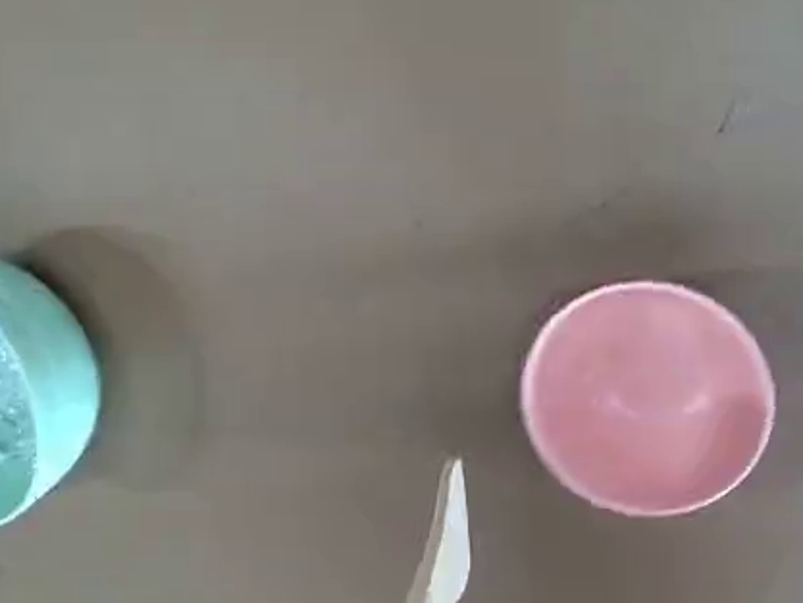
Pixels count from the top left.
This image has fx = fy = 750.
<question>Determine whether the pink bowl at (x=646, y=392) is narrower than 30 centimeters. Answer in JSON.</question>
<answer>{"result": true}</answer>
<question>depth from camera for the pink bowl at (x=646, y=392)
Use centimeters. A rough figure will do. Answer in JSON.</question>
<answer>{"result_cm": 41}</answer>
